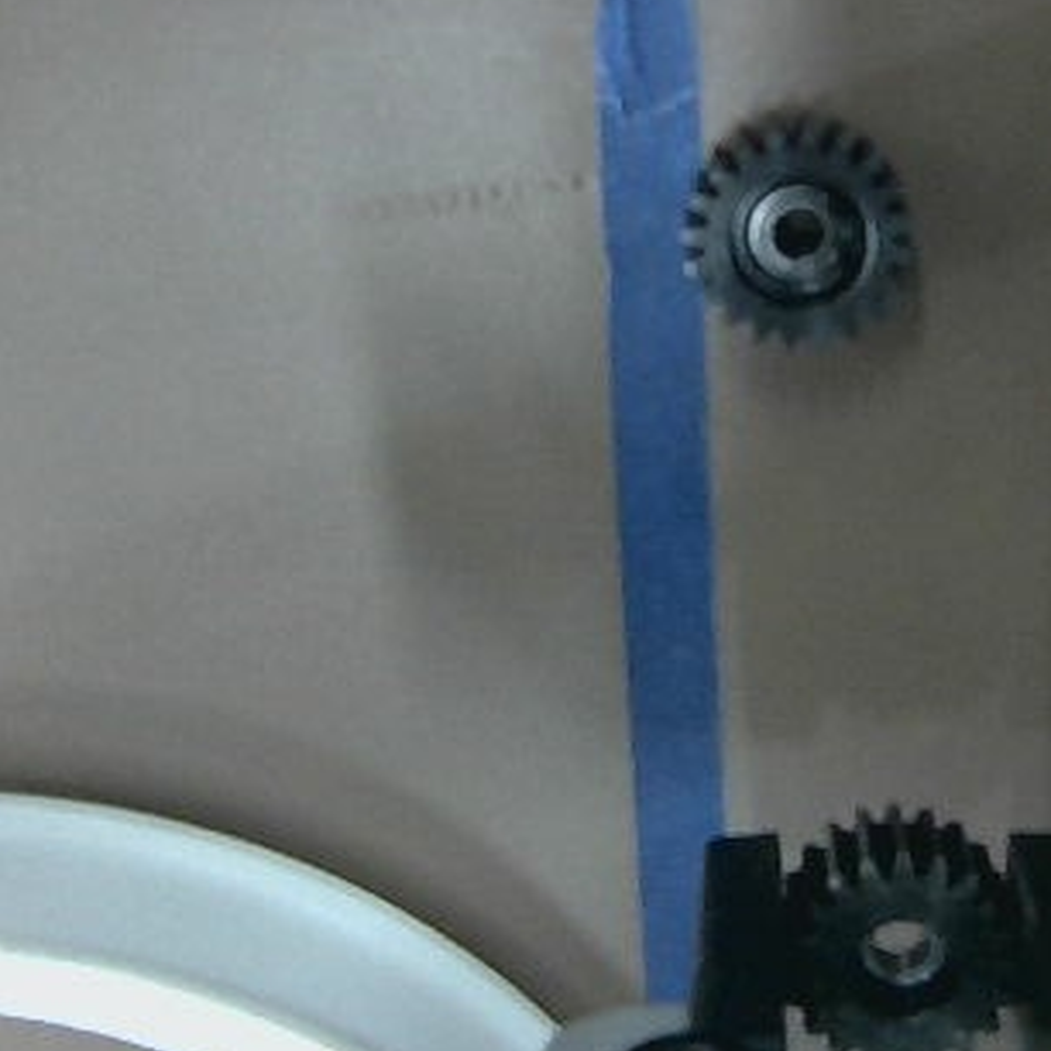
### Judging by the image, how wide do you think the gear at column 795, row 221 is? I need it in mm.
22 millimetres

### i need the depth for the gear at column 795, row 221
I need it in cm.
That's 15.3 centimetres.

